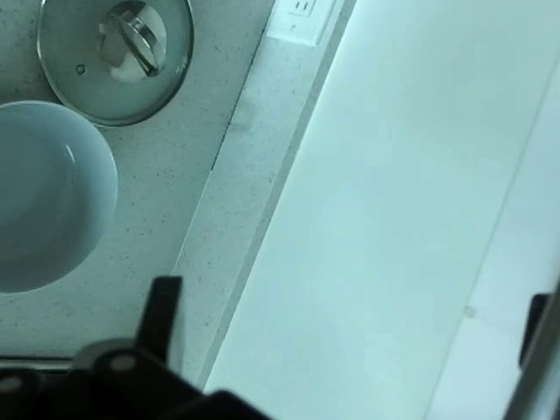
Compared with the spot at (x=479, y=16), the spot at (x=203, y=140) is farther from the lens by 5.3 in.
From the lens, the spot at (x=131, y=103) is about 24.7 in away.
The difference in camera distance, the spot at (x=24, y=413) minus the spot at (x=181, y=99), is -23.1 in.
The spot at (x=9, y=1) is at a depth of 20.8 in.
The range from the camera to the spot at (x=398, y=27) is 25.2 in.
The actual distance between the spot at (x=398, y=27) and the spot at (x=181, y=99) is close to 9.3 in.
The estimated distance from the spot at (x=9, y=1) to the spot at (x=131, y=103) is 5.7 in.
